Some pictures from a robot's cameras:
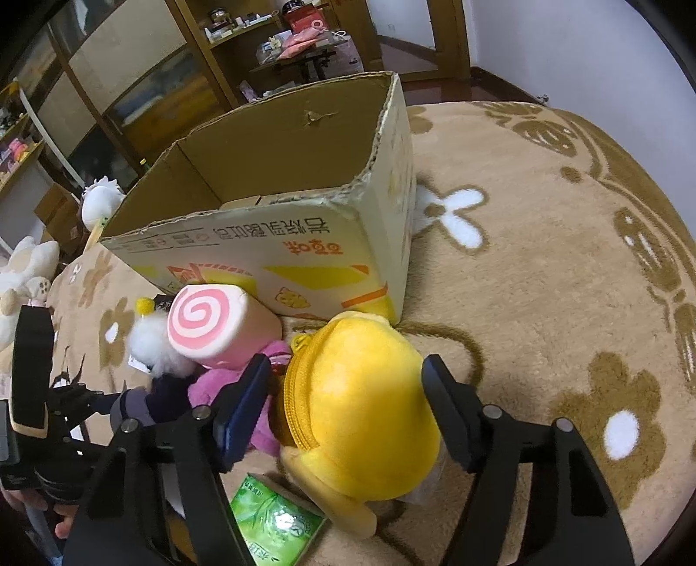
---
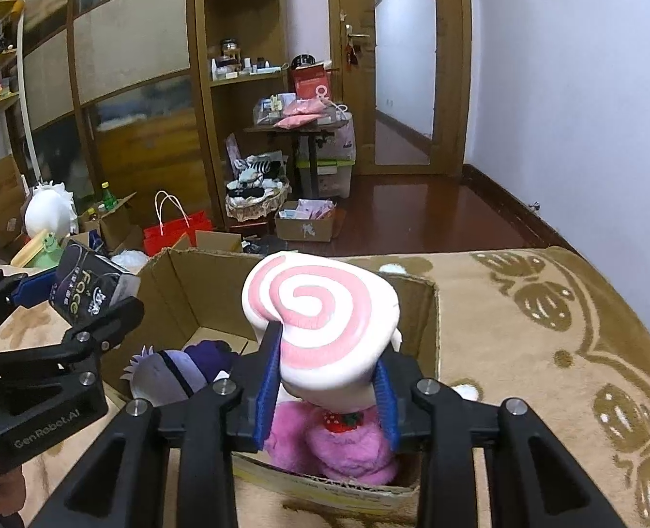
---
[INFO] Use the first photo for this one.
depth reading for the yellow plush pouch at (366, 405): 9.0 centimeters
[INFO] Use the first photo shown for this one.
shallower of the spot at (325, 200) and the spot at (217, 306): the spot at (325, 200)
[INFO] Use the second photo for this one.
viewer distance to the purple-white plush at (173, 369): 21.1 centimeters
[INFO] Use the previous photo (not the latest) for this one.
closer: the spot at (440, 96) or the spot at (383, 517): the spot at (383, 517)
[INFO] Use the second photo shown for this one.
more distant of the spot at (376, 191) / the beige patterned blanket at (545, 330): the spot at (376, 191)
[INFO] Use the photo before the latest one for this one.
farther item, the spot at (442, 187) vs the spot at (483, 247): the spot at (442, 187)
